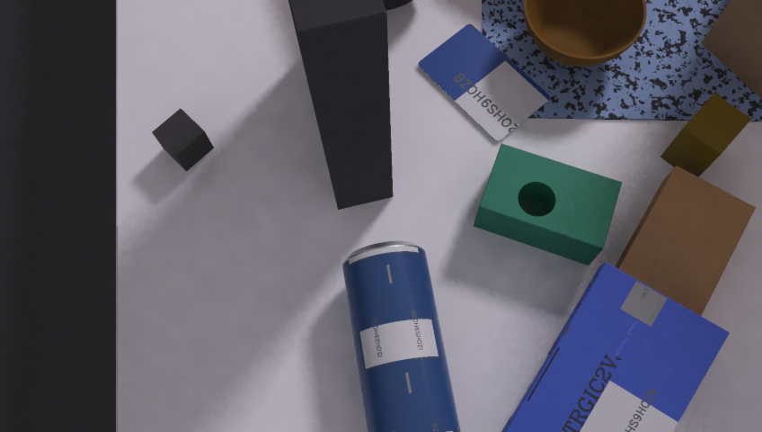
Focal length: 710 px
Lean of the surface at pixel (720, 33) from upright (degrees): 0°
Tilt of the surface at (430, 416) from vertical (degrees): 68°
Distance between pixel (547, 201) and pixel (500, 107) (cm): 8 cm
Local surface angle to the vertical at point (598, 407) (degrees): 77°
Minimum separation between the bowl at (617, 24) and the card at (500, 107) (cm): 2 cm
